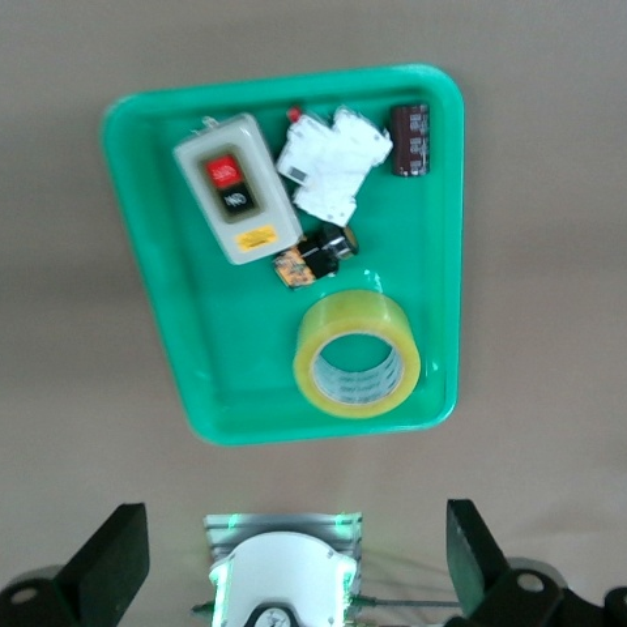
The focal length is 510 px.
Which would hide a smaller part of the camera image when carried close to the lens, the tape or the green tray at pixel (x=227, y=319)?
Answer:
The tape
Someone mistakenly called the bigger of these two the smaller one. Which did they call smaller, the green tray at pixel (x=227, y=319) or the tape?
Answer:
The green tray
